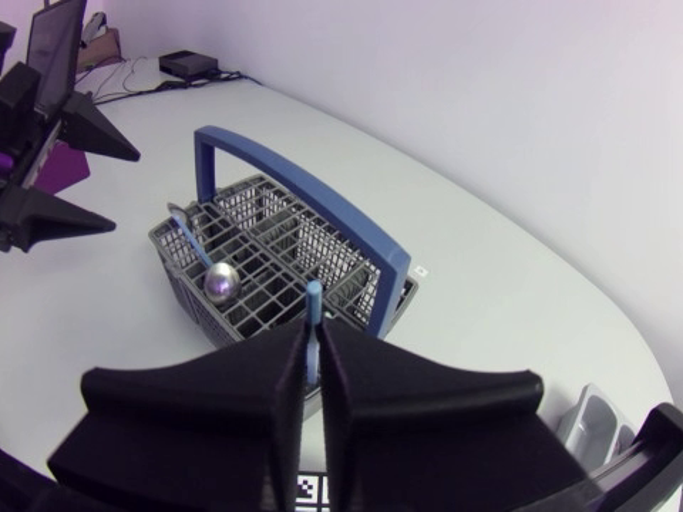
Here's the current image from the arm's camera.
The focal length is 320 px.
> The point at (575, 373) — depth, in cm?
Looks like 37.3 centimetres.
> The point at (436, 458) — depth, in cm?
Looks like 3.9 centimetres.
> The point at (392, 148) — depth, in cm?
Looks like 68.5 centimetres.
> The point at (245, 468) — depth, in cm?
Looks like 3.6 centimetres.
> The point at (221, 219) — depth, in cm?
Looks like 29.7 centimetres.
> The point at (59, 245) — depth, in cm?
Looks like 36.6 centimetres.
